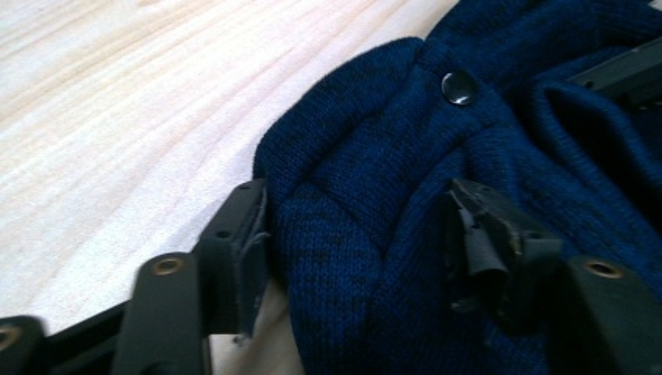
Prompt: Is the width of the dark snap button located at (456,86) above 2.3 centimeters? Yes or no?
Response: No.

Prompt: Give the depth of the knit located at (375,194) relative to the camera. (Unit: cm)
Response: Approx. 9.1 centimeters.

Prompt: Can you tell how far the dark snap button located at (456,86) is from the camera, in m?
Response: Approx. 0.104 meters.

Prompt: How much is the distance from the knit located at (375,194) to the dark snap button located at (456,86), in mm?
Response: Approx. 44 millimeters.

